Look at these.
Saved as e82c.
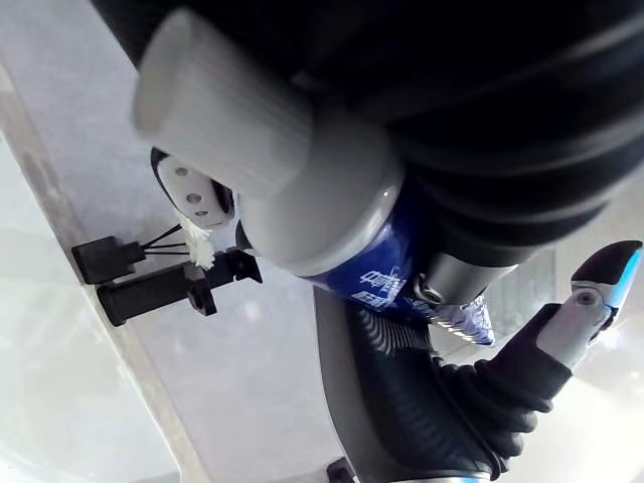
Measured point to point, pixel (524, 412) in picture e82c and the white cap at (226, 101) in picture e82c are 0.180 m apart.
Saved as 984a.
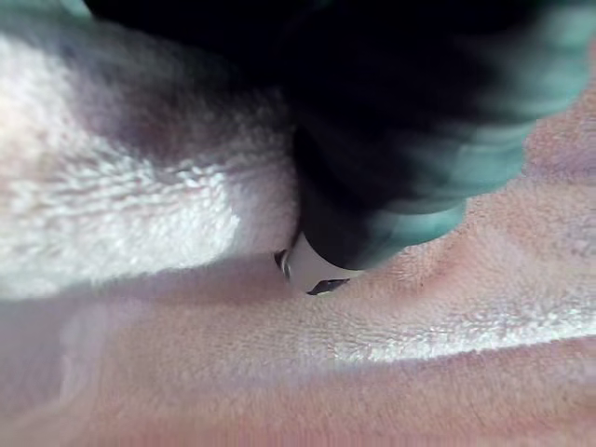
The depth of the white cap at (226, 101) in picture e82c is 0.052 m.
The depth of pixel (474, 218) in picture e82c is 0.070 m.
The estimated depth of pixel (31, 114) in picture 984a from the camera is 0.063 m.
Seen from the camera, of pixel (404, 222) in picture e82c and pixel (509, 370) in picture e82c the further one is pixel (509, 370) in picture e82c.
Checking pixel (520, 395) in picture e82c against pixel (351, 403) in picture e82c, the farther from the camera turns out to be pixel (520, 395) in picture e82c.
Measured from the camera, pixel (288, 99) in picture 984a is 0.073 m away.
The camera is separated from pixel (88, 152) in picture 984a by 0.073 m.
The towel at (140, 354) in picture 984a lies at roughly 0.132 m from the camera.
